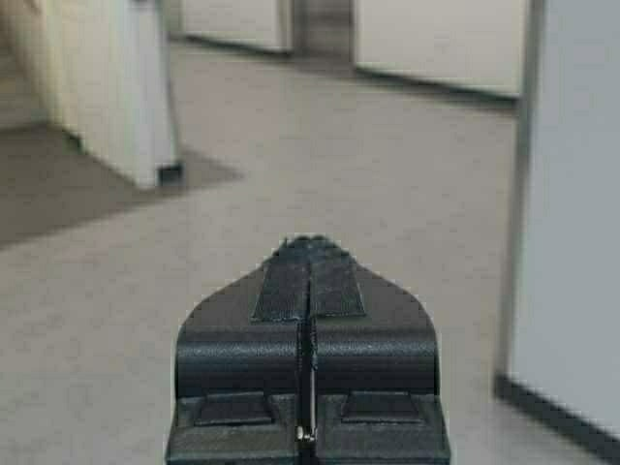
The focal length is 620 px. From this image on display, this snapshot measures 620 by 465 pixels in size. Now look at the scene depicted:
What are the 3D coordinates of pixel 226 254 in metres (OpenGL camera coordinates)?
(-0.454, -0.146, -2.671)

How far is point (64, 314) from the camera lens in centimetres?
228.0

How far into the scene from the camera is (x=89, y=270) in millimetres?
2589

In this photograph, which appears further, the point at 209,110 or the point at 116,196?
the point at 209,110

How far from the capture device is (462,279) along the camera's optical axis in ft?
7.872

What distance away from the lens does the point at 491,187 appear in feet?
10.771

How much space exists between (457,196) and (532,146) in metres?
1.771

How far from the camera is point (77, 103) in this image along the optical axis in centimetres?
398.8

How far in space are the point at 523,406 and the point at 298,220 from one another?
61.10 inches

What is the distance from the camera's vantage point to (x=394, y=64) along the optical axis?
19.050ft

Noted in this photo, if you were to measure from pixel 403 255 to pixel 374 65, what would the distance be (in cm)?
378.8

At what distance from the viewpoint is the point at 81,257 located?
2704mm

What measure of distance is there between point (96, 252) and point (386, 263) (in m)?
1.277

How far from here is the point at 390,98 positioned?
17.109ft

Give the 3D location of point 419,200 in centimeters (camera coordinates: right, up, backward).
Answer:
(44.5, 10.3, -314.7)

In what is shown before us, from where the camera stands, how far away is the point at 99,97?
3662 millimetres

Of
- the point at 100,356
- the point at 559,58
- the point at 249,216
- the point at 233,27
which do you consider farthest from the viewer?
the point at 233,27

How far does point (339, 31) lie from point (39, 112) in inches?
126.47

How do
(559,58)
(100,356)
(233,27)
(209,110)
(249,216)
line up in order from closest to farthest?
(559,58) < (100,356) < (249,216) < (209,110) < (233,27)

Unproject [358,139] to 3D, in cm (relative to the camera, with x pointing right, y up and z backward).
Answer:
(17.8, 53.7, -413.6)

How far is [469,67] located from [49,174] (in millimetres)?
3347

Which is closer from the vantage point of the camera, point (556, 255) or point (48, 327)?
point (556, 255)
